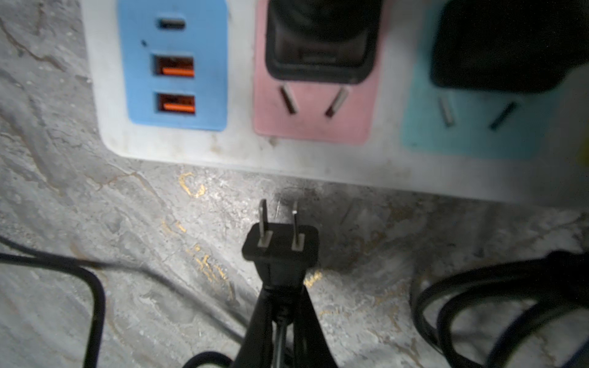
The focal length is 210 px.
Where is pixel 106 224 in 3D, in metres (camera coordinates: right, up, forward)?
(-0.103, -0.024, 0.118)

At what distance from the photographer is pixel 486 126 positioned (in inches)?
2.68

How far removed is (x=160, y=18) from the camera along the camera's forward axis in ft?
0.233

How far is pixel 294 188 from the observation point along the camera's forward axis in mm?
97

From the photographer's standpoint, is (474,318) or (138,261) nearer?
(474,318)

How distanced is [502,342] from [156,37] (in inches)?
7.33

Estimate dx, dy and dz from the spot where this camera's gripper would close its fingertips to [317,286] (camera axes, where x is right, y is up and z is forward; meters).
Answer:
(0.012, -0.001, 0.014)

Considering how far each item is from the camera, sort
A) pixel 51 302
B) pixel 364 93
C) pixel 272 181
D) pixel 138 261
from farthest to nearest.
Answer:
pixel 51 302 → pixel 138 261 → pixel 272 181 → pixel 364 93

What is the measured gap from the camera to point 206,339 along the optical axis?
12.9cm

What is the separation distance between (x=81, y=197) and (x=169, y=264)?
2.38 inches

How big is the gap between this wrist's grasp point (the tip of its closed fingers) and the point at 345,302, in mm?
31

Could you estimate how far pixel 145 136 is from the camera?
8.5 centimetres

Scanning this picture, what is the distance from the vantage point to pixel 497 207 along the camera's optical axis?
8.6cm

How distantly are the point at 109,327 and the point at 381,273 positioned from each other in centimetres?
17.8

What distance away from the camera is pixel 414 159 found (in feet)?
0.247

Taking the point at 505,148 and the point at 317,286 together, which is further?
the point at 317,286

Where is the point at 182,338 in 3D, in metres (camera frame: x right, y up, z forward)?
(-0.066, -0.095, 0.132)

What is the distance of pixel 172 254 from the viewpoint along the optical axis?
117 mm

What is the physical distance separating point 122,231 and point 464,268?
6.98 inches

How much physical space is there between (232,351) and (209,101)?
138 mm

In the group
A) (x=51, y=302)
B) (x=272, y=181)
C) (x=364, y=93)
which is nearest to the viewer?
(x=364, y=93)

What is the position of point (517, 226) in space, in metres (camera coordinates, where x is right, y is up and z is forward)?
(0.098, -0.018, 0.087)

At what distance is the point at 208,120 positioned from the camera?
78 millimetres

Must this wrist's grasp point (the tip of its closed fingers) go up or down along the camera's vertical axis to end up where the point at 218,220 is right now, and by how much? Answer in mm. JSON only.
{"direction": "up", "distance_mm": 32}

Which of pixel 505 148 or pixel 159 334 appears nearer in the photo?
pixel 505 148

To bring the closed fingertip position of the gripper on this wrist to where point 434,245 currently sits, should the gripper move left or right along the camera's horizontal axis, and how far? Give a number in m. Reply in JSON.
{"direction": "right", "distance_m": 0.063}

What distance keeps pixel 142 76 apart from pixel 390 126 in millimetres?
92
